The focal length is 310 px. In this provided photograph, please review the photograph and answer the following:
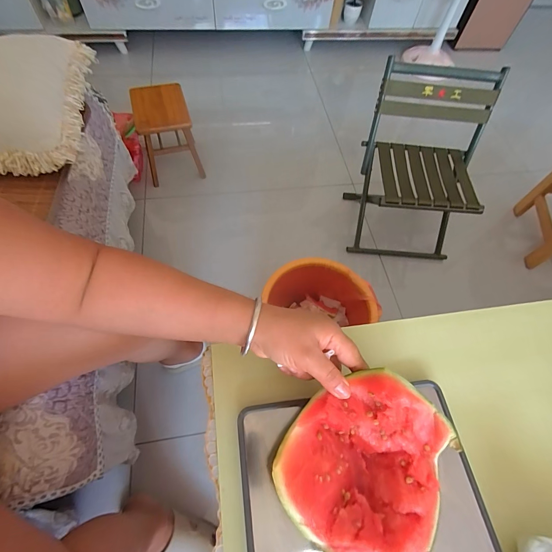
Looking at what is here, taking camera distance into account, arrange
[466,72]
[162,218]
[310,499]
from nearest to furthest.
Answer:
1. [310,499]
2. [466,72]
3. [162,218]

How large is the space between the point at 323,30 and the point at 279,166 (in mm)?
1048

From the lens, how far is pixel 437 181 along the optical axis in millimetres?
1048

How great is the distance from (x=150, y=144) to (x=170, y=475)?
0.99 m

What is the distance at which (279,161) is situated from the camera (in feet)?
4.14

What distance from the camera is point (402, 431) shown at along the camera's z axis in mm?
284

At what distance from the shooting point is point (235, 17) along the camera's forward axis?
152.0cm

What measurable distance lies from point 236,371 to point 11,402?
0.961ft

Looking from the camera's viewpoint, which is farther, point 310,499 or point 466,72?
point 466,72

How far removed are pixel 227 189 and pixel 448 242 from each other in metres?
1.08

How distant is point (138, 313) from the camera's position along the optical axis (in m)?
0.33

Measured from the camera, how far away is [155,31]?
1.48 meters

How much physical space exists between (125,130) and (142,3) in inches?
27.33

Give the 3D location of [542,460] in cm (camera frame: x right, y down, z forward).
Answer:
(31.3, 21.7, 36.0)

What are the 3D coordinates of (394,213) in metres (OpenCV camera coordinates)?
(0.521, -0.276, 1.346)

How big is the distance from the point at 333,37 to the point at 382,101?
1173 millimetres

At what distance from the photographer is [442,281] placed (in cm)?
147.1

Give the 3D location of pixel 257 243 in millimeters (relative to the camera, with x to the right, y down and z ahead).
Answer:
(-77, -139, 1304)

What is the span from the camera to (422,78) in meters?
0.88

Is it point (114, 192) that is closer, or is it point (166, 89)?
point (114, 192)

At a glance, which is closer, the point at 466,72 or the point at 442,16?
the point at 466,72

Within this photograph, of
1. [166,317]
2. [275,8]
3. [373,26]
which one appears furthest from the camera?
[373,26]

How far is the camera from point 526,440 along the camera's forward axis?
1.212 ft
